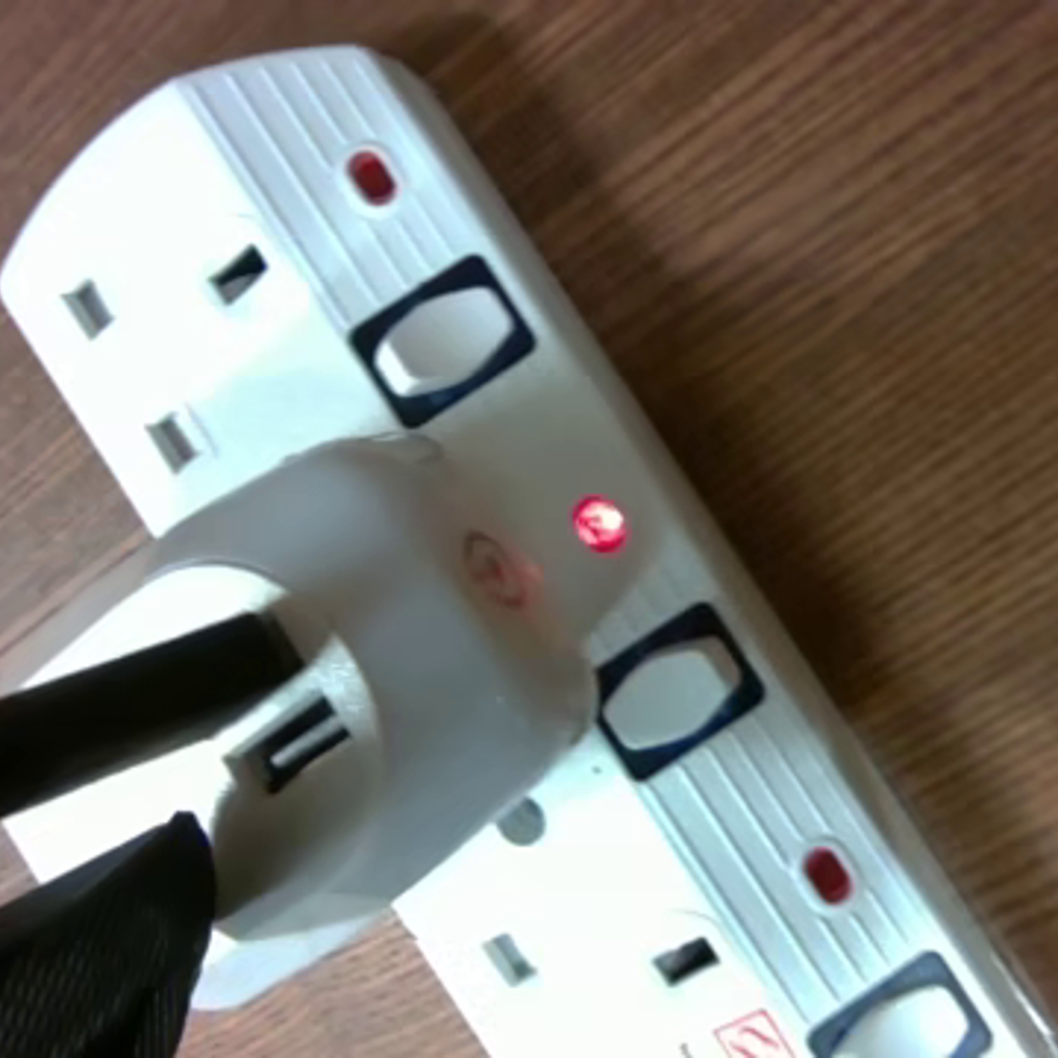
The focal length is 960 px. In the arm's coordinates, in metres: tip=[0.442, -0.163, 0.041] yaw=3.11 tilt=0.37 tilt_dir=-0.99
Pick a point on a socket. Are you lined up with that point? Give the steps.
Socket: pixel (759, 809)
Spot straight below the gripper: (722, 773)
Gap right in the picture: about 0.004 m
Gap up in the picture: about -0.005 m
Picture right, in the arm's axes = (cos(yaw), sin(yaw)) = (cos(3.11), sin(3.11)) = (-1.000, 0.032)
Picture up, in the arm's axes = (-sin(yaw), cos(yaw)) = (-0.032, -1.000)
Move = gap right * picture right + gap up * picture up = 0.004 * (-1.000, 0.032) + (-0.005) * (-0.032, -1.000) = (-0.004, 0.005) m
Goal = tip + move = (0.442, -0.163) + (-0.004, 0.005) = (0.438, -0.158) m
Length of the move = sqrt((-0.004)^2 + 0.005^2) = 0.006 m
Lined up (within 0.02 m)? 0.006 < 0.02, so yes
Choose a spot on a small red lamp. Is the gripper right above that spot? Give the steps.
Small red lamp: pixel (601, 524)
Spot straight below the gripper: (722, 773)
Gap right in the picture: about -0.017 m
Gap up in the picture: about 0.031 m
Picture right, in the arm's axes = (cos(yaw), sin(yaw)) = (cos(3.11), sin(3.11)) = (-1.000, 0.032)
Picture up, in the arm's axes = (-sin(yaw), cos(yaw)) = (-0.032, -1.000)
Move = gap right * picture right + gap up * picture up = -0.017 * (-1.000, 0.032) + 0.031 * (-0.032, -1.000) = (0.016, -0.032) m
Goal = tip + move = (0.442, -0.163) + (0.016, -0.032) = (0.458, -0.195) m
Length of the move = sqrt(0.016^2 + (-0.032)^2) = 0.036 m
Lined up (within 0.02 m)? 0.036 >= 0.02, so no
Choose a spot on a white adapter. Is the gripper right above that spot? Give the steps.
White adapter: pixel (377, 630)
Spot straight below the gripper: (722, 773)
Gap right in the picture: about -0.028 m
Gap up in the picture: about 0.025 m
Picture right, in the arm's axes = (cos(yaw), sin(yaw)) = (cos(3.11), sin(3.11)) = (-1.000, 0.032)
Picture up, in the arm's axes = (-sin(yaw), cos(yaw)) = (-0.032, -1.000)
Move = gap right * picture right + gap up * picture up = -0.028 * (-1.000, 0.032) + 0.025 * (-0.032, -1.000) = (0.027, -0.026) m
Goal = tip + move = (0.442, -0.163) + (0.027, -0.026) = (0.469, -0.189) m
Length of the move = sqrt(0.027^2 + (-0.026)^2) = 0.037 m
Lined up (within 0.02 m)? 0.037 >= 0.02, so no
